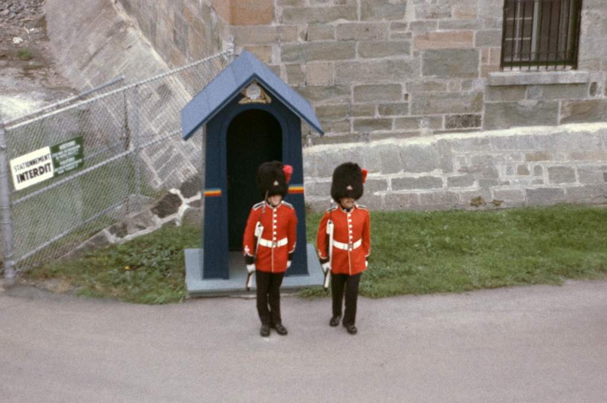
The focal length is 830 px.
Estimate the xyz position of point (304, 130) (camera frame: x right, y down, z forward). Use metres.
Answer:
(0.02, -0.86, 10.13)

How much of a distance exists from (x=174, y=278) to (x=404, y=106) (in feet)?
12.3

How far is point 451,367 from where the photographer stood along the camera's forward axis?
6.60m

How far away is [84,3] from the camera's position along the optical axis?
18228 millimetres

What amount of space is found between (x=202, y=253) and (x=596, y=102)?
225 inches

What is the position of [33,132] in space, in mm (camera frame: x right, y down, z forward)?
(-3596, -921, 11203)

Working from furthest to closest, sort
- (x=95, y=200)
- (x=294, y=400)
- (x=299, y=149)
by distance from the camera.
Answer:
(x=95, y=200) > (x=299, y=149) > (x=294, y=400)

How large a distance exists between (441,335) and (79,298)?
342 centimetres

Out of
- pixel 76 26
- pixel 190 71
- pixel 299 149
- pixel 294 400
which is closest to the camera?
pixel 294 400

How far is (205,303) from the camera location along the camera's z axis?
7817mm

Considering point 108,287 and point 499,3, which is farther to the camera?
point 499,3

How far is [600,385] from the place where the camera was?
20.7 feet

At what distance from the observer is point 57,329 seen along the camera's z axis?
7.30 m

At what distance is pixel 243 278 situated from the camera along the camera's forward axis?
813 centimetres

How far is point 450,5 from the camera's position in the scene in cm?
999

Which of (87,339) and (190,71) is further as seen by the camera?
(190,71)

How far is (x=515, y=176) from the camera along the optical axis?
34.0 ft

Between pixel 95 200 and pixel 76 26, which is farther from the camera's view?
pixel 76 26

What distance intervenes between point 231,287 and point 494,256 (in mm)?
2828

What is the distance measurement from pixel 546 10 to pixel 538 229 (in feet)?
9.68

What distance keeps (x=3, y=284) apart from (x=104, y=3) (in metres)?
10.6

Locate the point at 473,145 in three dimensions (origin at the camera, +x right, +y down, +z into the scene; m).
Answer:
(2.15, -0.71, 10.44)

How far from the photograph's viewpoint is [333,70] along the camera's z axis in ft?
32.6
